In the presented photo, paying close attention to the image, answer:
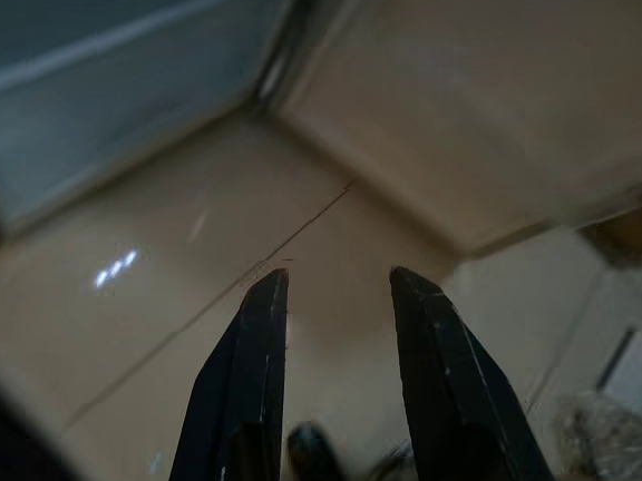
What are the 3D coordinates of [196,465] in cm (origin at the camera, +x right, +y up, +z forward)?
(-1.8, -3.2, 6.4)

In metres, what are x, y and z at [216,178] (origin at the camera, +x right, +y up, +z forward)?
(-0.201, 0.119, 0.876)

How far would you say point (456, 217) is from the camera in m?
0.92

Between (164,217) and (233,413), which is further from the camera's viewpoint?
(164,217)

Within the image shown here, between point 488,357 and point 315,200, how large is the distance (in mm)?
868

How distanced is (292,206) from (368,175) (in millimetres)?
174

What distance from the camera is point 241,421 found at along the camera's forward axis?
0.07 meters

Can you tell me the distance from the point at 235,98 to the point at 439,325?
88.0 centimetres

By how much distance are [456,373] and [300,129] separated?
91.5 centimetres

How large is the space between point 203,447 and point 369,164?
0.89 m

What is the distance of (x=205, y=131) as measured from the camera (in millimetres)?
905

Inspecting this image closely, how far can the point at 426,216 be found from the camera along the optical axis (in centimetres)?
95.6

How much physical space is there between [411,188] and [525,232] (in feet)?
0.76

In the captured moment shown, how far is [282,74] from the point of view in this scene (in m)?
0.86

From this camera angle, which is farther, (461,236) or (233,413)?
(461,236)

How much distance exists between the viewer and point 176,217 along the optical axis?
2.742 ft

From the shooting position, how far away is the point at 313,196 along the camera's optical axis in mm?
943

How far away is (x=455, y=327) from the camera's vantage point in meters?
0.08

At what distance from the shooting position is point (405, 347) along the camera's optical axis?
0.305ft

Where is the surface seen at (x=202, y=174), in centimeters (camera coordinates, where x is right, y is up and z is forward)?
(-22.8, 12.7, 87.1)

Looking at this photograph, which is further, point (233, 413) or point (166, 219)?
point (166, 219)
